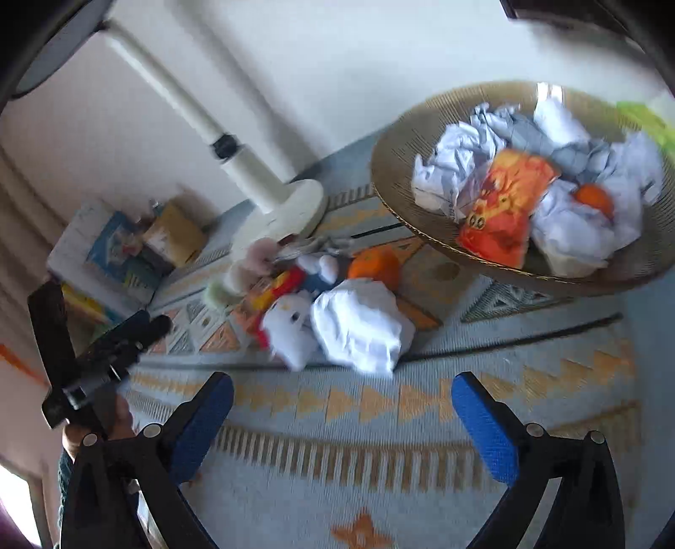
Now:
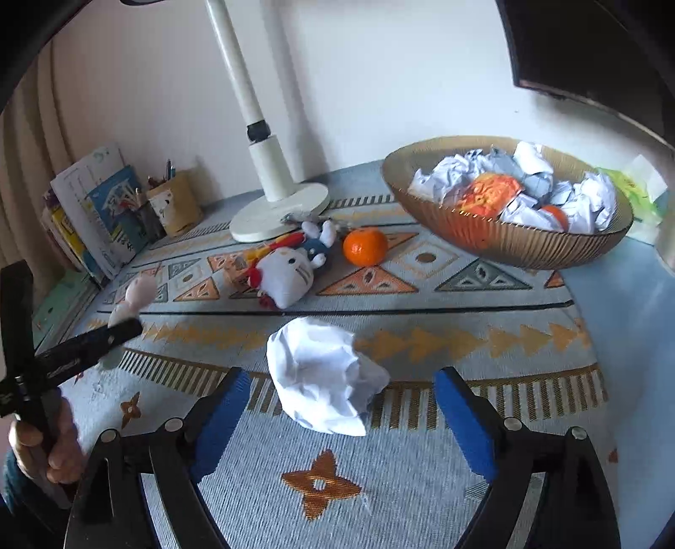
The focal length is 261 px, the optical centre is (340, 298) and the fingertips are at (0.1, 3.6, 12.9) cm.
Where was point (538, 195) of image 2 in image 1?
[576, 173]
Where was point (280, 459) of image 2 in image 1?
[326, 516]
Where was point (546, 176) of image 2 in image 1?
[582, 146]
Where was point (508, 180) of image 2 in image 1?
[539, 166]
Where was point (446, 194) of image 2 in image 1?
[459, 190]
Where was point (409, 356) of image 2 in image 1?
[436, 414]
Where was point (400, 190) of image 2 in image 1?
[399, 205]
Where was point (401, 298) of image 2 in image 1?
[423, 337]
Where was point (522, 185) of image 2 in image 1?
[555, 168]
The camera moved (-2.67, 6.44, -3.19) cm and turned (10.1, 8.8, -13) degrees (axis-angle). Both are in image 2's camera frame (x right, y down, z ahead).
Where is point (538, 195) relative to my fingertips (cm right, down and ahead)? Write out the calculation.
Match in image 1: (576, 173)
Lens distortion: too large to triangulate
Depth by eye ≈ 16.3 cm
Right of the camera ≈ 17.1 cm
Down from the camera ≈ -8.9 cm
From the fingertips = (right, down, depth) - fingertips = (17.1, -8.9, 16.3) - (0.1, 3.6, 12.9) = (17.0, -12.5, 3.4) cm
Is that point where the fingertips would close? no
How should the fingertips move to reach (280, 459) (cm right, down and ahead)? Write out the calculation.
Match in image 1: (326, 516)
Lens distortion: too large to triangulate
Depth by eye ≈ 12.7 cm
Right of the camera ≈ -3.4 cm
Down from the camera ≈ 9.3 cm
From the fingertips = (right, down, depth) - fingertips = (-3.4, 9.3, 12.7) - (0.1, 3.6, 12.9) = (-3.5, 5.7, -0.2) cm
Is that point where the fingertips would close? no
